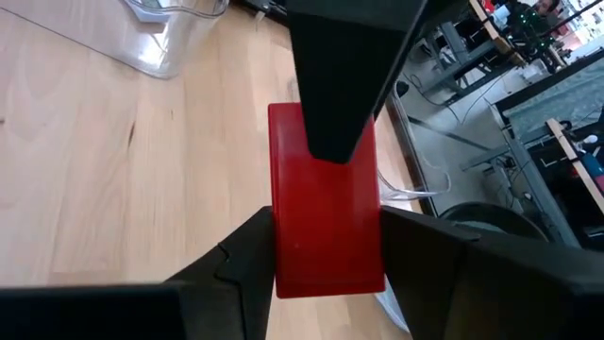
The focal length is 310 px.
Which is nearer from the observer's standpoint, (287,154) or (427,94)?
(287,154)

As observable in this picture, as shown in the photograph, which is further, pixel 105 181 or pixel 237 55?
pixel 237 55

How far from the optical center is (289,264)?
0.095 metres

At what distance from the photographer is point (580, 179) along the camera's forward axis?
2.333 metres

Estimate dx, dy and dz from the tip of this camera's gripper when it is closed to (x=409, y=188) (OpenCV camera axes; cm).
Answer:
(18.9, 1.7, 45.6)

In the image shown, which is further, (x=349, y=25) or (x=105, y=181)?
(x=105, y=181)

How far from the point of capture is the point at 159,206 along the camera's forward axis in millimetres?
278

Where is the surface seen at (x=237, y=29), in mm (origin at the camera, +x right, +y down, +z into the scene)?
(-95, -210, 460)

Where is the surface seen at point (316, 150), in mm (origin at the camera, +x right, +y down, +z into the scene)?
(5, -5, 89)

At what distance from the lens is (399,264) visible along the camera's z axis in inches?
3.33

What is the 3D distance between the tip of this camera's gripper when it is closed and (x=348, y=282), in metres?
0.022

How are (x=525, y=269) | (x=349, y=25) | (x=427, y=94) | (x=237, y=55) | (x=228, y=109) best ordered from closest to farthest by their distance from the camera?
(x=525, y=269) < (x=349, y=25) < (x=228, y=109) < (x=237, y=55) < (x=427, y=94)

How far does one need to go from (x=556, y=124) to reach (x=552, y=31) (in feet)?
4.816

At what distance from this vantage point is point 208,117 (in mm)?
356

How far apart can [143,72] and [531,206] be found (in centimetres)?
328.7

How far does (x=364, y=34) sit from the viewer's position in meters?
0.069

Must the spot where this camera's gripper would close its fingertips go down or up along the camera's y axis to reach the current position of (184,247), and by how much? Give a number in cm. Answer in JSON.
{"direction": "down", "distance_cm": 5.2}

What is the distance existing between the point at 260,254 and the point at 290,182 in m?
0.028

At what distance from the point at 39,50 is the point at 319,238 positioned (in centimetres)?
32.4

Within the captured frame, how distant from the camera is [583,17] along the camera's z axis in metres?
3.872

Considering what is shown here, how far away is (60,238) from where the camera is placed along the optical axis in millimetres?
224

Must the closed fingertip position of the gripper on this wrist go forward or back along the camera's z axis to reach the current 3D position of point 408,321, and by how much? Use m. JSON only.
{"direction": "back", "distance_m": 0.027}

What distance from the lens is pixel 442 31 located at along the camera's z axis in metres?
3.284

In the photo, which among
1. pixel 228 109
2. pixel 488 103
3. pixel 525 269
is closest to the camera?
pixel 525 269

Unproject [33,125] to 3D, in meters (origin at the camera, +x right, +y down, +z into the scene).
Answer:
(-0.215, -0.036, 0.245)

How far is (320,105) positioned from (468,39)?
3637mm

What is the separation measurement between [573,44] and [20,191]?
5759 millimetres
